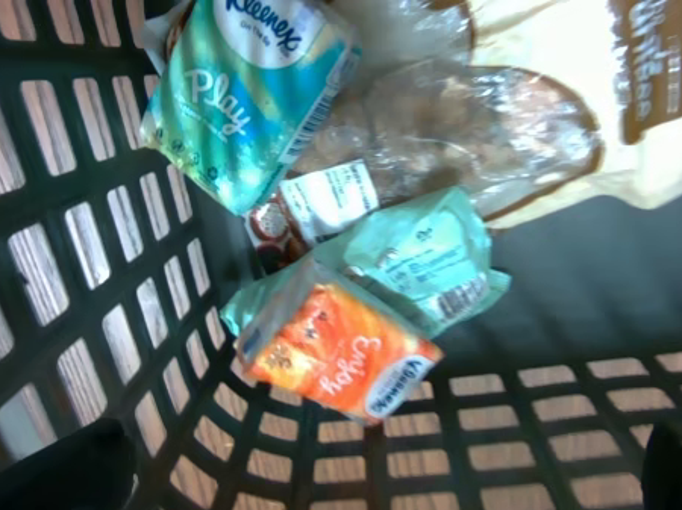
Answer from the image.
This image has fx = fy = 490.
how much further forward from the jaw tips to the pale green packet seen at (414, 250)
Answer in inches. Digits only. 4.9
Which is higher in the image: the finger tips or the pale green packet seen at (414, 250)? The pale green packet seen at (414, 250).
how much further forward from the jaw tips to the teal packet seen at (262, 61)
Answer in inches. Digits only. 4.2
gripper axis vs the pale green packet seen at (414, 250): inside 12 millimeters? No.
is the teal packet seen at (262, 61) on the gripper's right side No.
